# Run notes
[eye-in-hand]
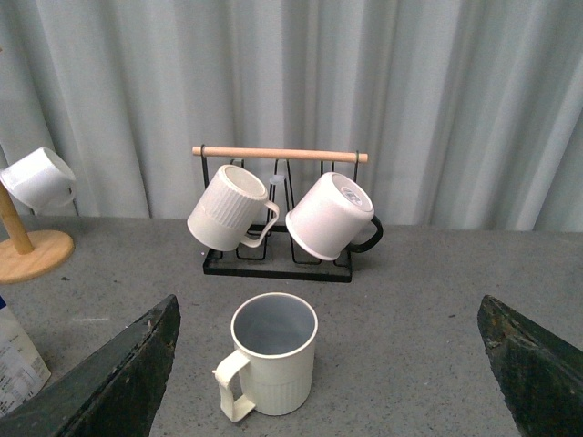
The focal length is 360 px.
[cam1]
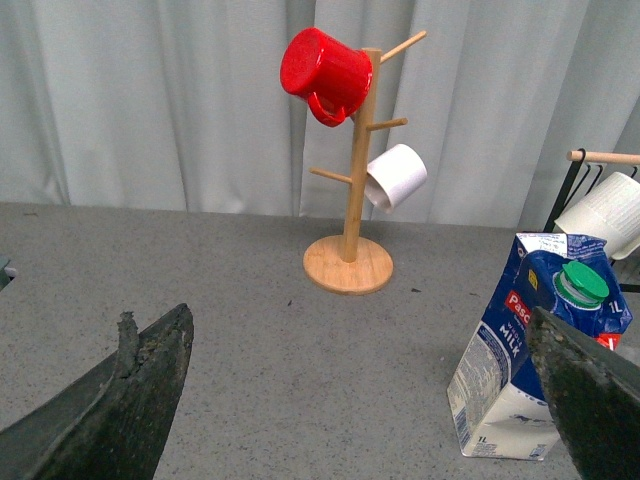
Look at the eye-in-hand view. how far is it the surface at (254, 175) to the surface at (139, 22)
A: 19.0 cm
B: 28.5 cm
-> B
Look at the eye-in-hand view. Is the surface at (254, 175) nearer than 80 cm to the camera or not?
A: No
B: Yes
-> B
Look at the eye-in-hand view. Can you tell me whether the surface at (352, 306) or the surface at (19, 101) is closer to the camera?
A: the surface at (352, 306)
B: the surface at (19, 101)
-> A
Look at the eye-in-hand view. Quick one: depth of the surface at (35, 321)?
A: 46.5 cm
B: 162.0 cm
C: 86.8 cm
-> A
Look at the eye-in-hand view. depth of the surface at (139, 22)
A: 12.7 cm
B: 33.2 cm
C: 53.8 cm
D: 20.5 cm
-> C
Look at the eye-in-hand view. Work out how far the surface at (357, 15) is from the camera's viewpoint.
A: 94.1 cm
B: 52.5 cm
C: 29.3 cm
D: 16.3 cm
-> B
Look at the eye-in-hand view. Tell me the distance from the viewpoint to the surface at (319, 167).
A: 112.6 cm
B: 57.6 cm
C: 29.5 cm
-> B
